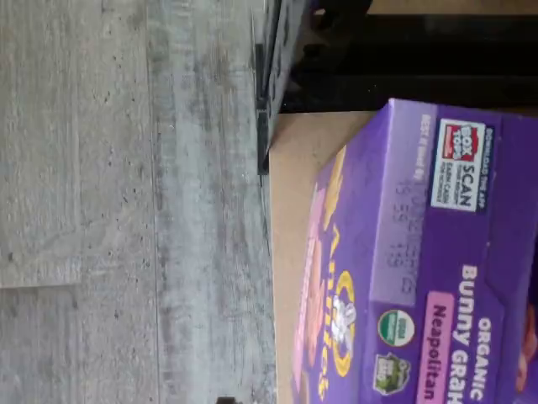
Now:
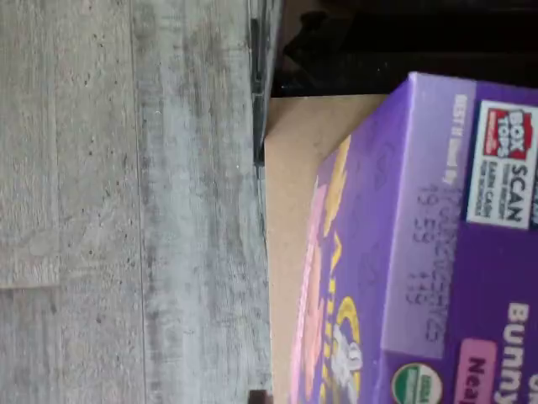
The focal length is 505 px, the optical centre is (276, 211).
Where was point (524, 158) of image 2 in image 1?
[472, 160]
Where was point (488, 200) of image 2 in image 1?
[446, 191]
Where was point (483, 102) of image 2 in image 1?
[442, 120]
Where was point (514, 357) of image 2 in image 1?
[467, 305]
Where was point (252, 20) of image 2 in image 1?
[257, 45]
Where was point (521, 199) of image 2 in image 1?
[470, 189]
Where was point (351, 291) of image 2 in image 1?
[348, 266]
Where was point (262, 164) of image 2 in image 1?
[266, 172]
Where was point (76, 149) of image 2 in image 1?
[96, 160]
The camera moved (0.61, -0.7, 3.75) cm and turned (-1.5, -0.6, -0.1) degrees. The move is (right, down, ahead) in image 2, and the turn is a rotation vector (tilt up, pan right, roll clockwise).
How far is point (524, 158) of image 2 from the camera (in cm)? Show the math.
Same point in image 1: (472, 160)
Lens distortion: small
With the camera's turn undone = (472, 160) rotated by (1.5, 0.6, 0.1) degrees = (479, 147)
Shift in x = 479 - 524 = -45 px
Pixels from centre = 479 - 276 = 203 px
Depth = (focal length * move right - pixels from centre * move ahead) / shift = (505 * 0.61 - 203 * 3.75) / (-45) = (308.05 - 761.25) / (-45) = -453.2 / (-45) = 10.1 cm
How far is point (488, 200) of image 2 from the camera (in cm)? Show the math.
Same point in image 1: (446, 191)
Lens distortion: small
With the camera's turn undone = (446, 191) rotated by (1.5, 0.6, 0.1) degrees = (452, 178)
Shift in x = 452 - 488 = -36 px
Pixels from centre = 452 - 276 = 176 px
Depth = (focal length * move right - pixels from centre * move ahead) / shift = (505 * 0.61 - 176 * 3.75) / (-36) = (308.05 - 660) / (-36) = -351.95 / (-36) = 9.8 cm
